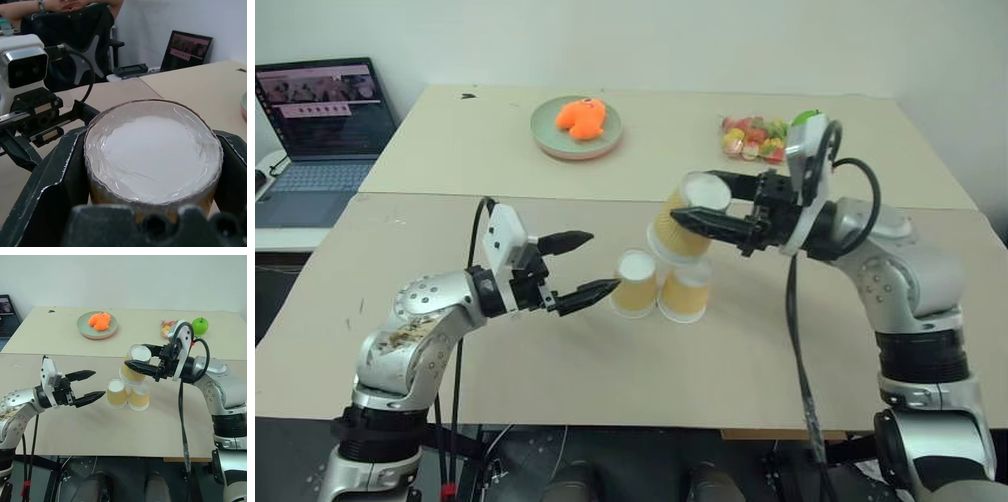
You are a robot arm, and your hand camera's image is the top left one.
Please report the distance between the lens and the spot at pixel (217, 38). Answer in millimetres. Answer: 841 millimetres.
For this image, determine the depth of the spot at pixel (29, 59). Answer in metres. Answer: 0.201 metres.
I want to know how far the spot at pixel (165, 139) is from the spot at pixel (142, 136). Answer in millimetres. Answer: 9 millimetres.
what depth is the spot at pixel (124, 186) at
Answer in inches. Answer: 2.7 inches.
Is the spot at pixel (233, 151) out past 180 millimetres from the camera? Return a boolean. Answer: False
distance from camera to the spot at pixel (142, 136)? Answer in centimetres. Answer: 8.3 centimetres.
